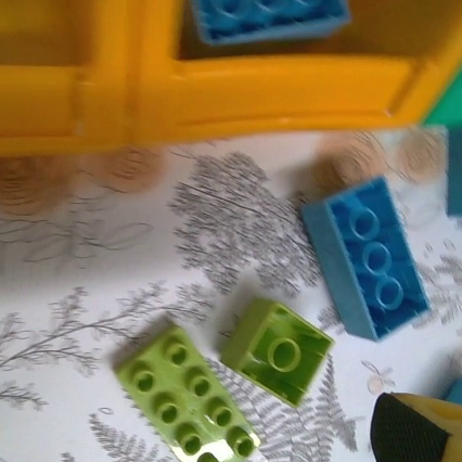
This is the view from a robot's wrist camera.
Is the blue brick at column 354, row 227 too wide for the jaws at an opening of 7.1 centimetres? Format: JSON
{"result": false}
Which horizontal direction should the blue brick at column 354, row 227 be moved so that it is in the centre of the image, not off to one side? Format: JSON
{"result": "left"}
In the camera view, which way is the lime green lego at column 167, row 379 from the blue brick at column 354, row 227: left or right? Format: JSON
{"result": "left"}
which way does the blue brick at column 354, row 227 move in the image to get to the lime green lego at column 167, row 379, up or down? Format: JSON
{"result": "down"}
